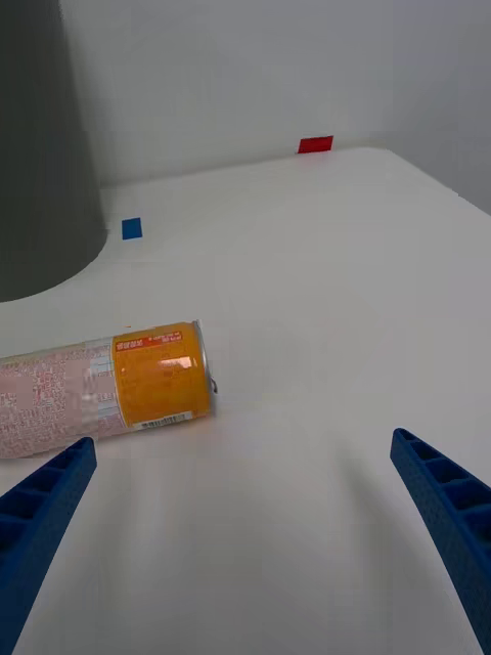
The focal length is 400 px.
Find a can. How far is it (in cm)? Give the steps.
Position in the image: (159, 376)
Endpoints: (91, 341), (111, 435)
Size in the image = sqrt((111 - 91)^2 + (435 - 341)^2) = 96 px
True size: about 5.0 cm
Depth = focal length * true size / size in the image = 400 * 5.0 / 96 = 20.8 cm
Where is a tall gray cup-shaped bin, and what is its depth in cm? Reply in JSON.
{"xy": [50, 210], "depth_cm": 29.4}
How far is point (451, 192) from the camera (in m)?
0.422
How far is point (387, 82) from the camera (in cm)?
47.7
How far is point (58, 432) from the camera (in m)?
0.195
